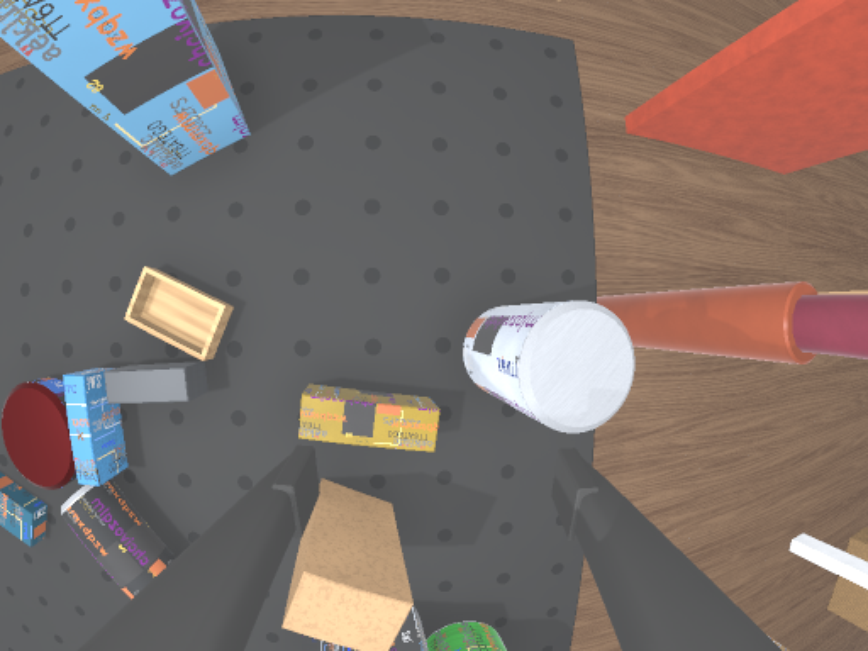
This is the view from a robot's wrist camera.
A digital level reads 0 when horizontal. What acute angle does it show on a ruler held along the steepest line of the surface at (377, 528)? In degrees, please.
90
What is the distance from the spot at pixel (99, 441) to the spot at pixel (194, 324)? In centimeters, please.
11
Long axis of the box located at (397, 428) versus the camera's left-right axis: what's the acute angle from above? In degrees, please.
7
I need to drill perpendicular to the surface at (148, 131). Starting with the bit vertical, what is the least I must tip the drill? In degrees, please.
90
